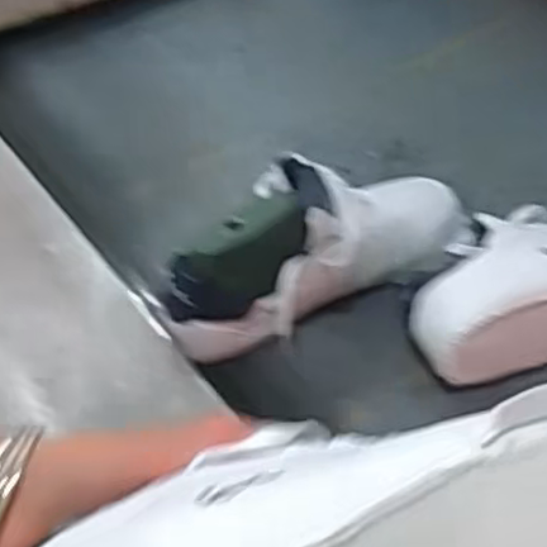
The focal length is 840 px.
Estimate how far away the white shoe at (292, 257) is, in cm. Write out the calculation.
Opposite edges: (164, 325), (450, 186)
True size parallel to the image plane ~ 26.4 cm
Apparent size = sqrt((450 - 164)**2 + (325 - 186)**2) = 318 px
Distance from the camera = focal length * true size / apparent size = 840 * 26.4 / 318 = 69.7 cm
